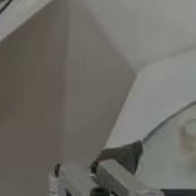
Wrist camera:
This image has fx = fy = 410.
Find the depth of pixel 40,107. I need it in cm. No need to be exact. about 91 centimetres
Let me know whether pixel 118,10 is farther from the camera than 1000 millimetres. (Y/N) N
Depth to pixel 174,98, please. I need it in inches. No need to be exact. about 24 inches
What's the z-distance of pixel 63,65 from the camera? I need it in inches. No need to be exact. about 33 inches
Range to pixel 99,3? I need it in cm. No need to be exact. about 76 centimetres
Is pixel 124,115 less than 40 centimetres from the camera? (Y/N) N
